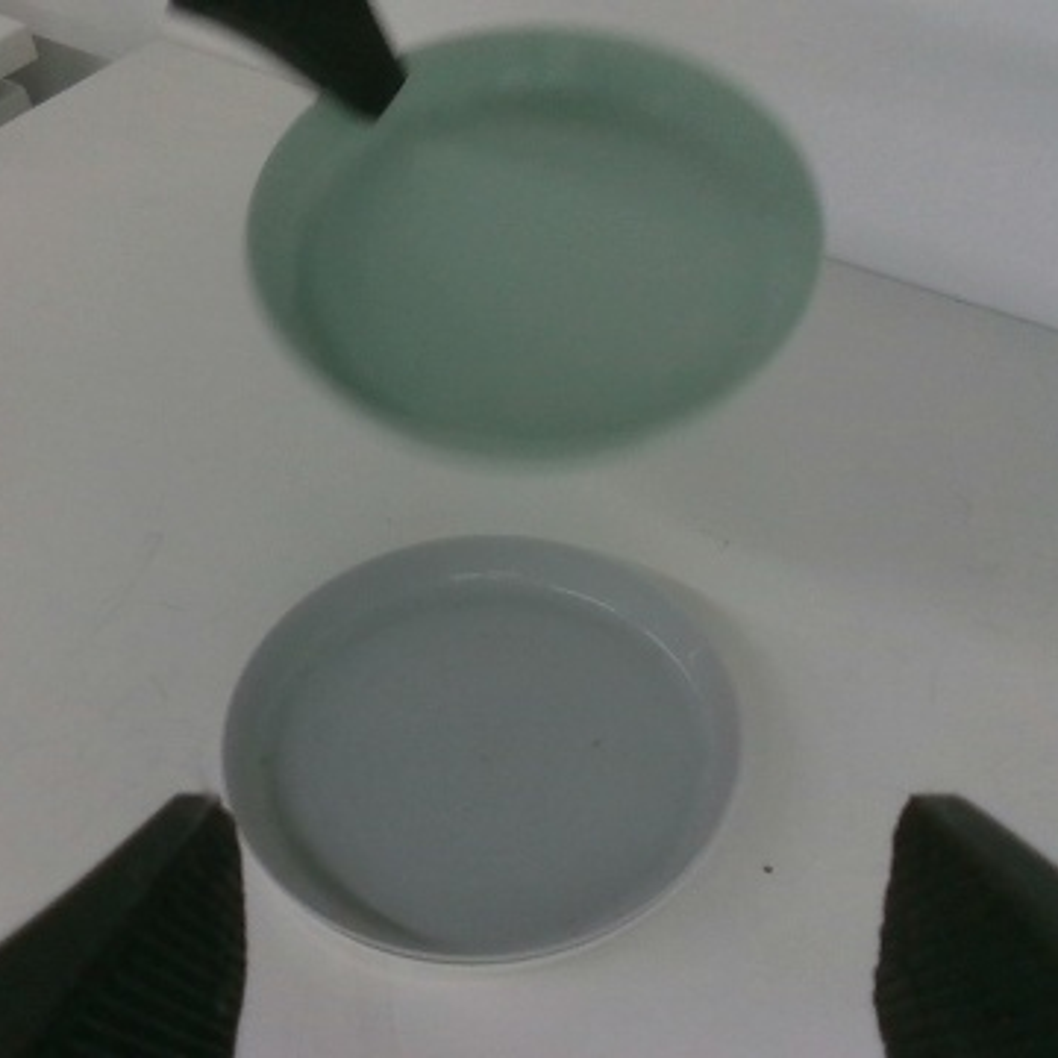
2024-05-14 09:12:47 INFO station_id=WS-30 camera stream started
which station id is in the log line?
it's WS-30
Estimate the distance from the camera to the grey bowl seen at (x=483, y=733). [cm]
49.1 cm
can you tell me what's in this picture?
a black gripper holds a green round dish above a white surface where a grey round dish sits, with two dark gripper fingers at the bottom corners.
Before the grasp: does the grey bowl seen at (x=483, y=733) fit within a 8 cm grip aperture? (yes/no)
No
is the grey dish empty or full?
it's empty apart from a few tiny specks.
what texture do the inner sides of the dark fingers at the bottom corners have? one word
ridged
